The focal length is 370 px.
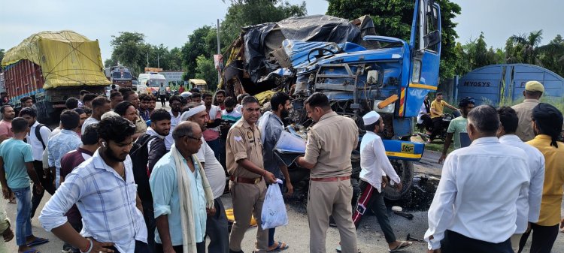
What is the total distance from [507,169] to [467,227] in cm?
42

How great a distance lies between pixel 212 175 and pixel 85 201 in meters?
1.11

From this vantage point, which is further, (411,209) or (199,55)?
(199,55)

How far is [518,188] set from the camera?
2.23 m

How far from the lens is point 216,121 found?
20.1 feet

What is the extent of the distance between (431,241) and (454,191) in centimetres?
37

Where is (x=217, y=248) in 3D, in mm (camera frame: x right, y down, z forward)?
(-512, 970, 2973)

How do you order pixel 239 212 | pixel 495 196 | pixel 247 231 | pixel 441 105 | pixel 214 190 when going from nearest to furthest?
pixel 495 196
pixel 214 190
pixel 239 212
pixel 247 231
pixel 441 105

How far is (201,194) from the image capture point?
2.63 meters

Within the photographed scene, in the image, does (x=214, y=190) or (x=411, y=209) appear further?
(x=411, y=209)

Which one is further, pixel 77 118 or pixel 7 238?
pixel 77 118

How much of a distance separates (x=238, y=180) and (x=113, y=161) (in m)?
1.58

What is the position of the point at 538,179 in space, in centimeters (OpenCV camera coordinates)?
(182, 37, 265)

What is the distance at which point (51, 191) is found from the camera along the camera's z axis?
14.5 ft

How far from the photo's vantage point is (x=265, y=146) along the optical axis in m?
4.01

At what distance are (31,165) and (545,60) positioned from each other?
24.8 metres

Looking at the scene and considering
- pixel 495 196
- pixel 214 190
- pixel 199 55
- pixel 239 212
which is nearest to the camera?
pixel 495 196

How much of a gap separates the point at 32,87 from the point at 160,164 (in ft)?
46.0

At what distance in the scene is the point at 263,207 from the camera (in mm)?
3613

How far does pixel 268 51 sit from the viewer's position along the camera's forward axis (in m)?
9.62

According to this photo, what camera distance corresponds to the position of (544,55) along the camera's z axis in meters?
21.3

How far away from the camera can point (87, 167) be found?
6.97 ft

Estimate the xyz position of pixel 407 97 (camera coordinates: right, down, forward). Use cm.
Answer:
(195, -45, 582)
